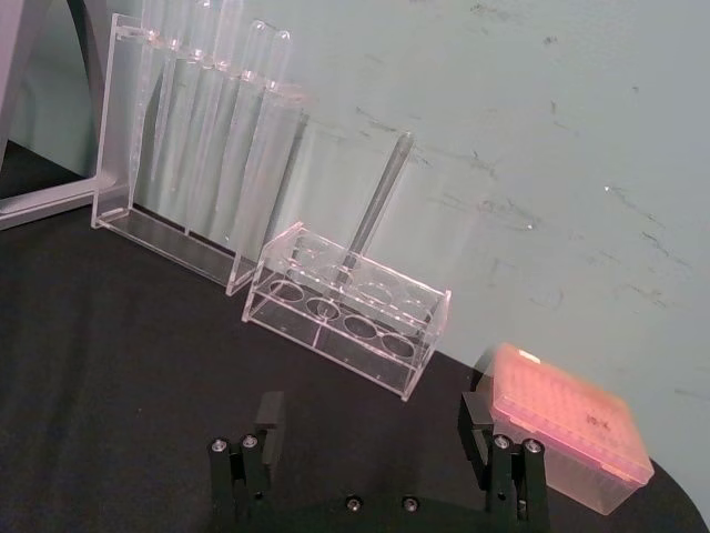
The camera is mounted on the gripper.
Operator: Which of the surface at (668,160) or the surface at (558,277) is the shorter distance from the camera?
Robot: surface at (668,160)
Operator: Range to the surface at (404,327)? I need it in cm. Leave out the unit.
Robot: 41.8
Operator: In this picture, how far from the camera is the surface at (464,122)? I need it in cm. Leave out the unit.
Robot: 35.5
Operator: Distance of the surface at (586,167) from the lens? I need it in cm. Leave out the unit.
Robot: 34.1
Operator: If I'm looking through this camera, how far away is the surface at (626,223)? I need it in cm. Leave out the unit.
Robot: 34.7
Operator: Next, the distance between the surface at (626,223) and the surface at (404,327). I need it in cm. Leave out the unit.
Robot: 20.6
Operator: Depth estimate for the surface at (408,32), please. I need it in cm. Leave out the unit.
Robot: 34.4
